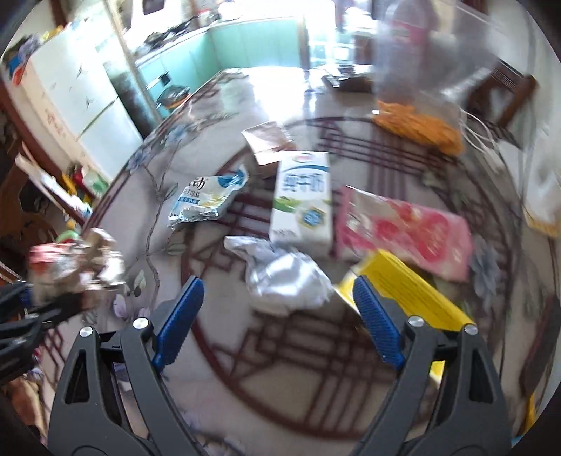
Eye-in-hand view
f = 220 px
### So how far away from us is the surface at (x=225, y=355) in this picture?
16.6 centimeters

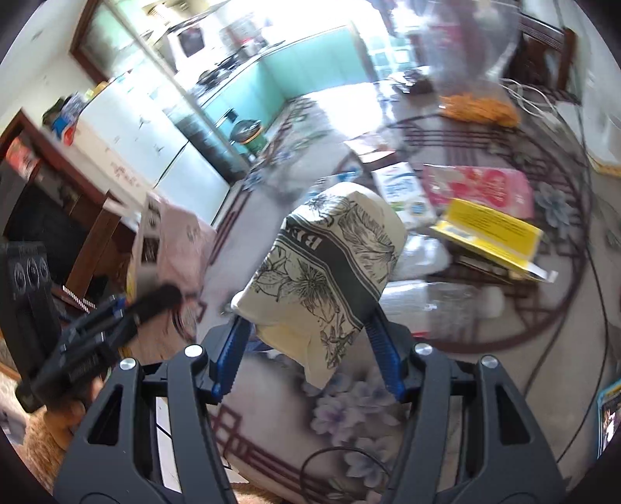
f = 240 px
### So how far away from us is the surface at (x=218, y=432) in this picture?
24.4 centimeters

